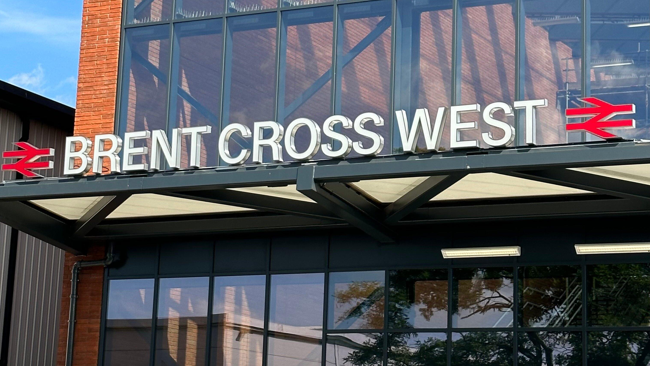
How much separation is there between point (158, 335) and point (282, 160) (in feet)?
16.5

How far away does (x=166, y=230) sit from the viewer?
58.3 feet

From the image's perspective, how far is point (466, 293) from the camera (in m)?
16.2

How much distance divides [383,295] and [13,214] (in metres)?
6.42

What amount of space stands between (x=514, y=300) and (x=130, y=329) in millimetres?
7014

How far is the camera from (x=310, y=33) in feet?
53.1

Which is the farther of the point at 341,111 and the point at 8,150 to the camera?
the point at 8,150

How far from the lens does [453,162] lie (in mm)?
13602

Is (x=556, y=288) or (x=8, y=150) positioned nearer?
(x=556, y=288)

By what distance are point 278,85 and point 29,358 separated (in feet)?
29.1

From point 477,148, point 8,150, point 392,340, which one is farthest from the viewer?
point 8,150

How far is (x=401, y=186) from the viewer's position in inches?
597

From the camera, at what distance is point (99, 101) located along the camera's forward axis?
1800cm

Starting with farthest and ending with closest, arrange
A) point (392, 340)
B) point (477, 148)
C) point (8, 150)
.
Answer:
point (8, 150), point (392, 340), point (477, 148)

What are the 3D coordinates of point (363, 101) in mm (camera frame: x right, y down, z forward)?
(592, -1255, 15399)

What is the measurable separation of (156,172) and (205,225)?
252 centimetres

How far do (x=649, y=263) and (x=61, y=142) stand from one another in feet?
43.2

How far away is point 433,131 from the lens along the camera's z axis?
13.9 metres

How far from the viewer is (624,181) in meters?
14.2

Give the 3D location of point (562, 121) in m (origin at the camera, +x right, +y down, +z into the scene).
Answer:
(3.38, -0.87, 14.17)

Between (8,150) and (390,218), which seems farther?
(8,150)

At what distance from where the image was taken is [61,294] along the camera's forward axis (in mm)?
20936

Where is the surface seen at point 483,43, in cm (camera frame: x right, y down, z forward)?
(236, -208, 1482)
